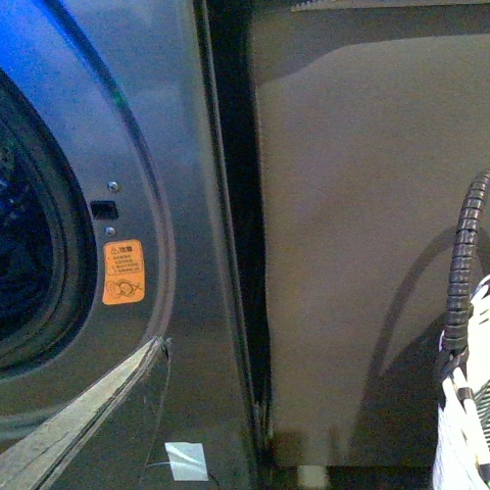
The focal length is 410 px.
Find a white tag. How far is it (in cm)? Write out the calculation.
Pixel: (185, 456)
Endpoints: (169, 461), (204, 461)
Apparent span = 204 - 169 = 35 px
Physical span ~ 4.0 cm
Depth = focal length * physical span / apparent span = 410 * 4.0 / 35 = 46.9 cm
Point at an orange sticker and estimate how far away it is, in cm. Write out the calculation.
Pixel: (124, 255)
Endpoints: (105, 272), (144, 272)
Apparent span = 144 - 105 = 39 px
Physical span ~ 3.3 cm
Depth = focal length * physical span / apparent span = 410 * 3.3 / 39 = 34.7 cm
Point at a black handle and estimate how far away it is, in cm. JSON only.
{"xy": [455, 332], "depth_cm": 20.1}
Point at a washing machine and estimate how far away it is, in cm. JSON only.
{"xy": [99, 245], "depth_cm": 32.4}
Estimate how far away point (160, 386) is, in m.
0.095
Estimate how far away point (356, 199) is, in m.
0.315
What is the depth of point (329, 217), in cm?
32.4
